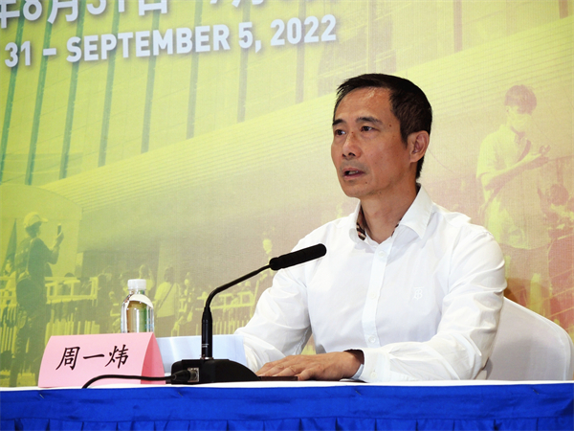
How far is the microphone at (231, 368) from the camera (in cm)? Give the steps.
Opposite edges: (171, 382), (324, 245)
Real size across the view ≈ 36.5 cm
Apparent size = sqrt((324 - 171)^2 + (382 - 245)^2) = 205 px
Focal length ≈ 2510 px
Distance = focal length * real size / apparent size = 2510 * 36.5 / 205 = 446.9 cm
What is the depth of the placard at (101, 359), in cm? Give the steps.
Opposite edges: (40, 362), (161, 357)
Real size across the view ≈ 21.4 cm
Apparent size = sqrt((161 - 40)^2 + (362 - 357)^2) = 121 px
Distance = focal length * real size / apparent size = 2510 * 21.4 / 121 = 443.9 cm
